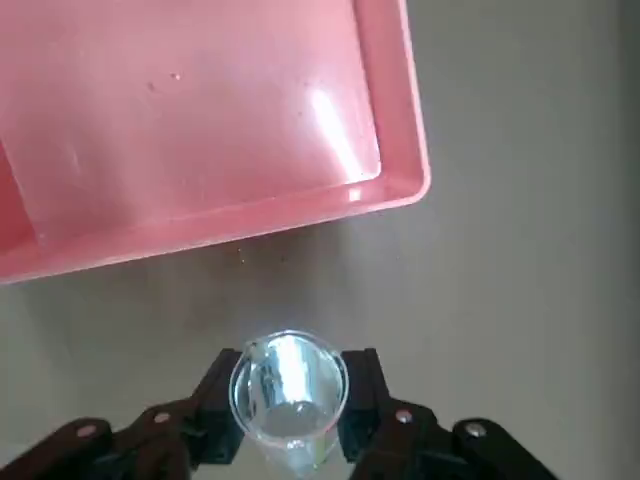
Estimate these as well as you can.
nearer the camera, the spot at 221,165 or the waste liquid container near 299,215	the waste liquid container near 299,215
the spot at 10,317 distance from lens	34.4 centimetres
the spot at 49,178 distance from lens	31.7 centimetres
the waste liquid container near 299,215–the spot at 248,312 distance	14.3 centimetres
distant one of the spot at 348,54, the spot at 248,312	the spot at 248,312
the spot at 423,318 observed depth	35.5 centimetres
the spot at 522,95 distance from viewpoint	31.6 centimetres
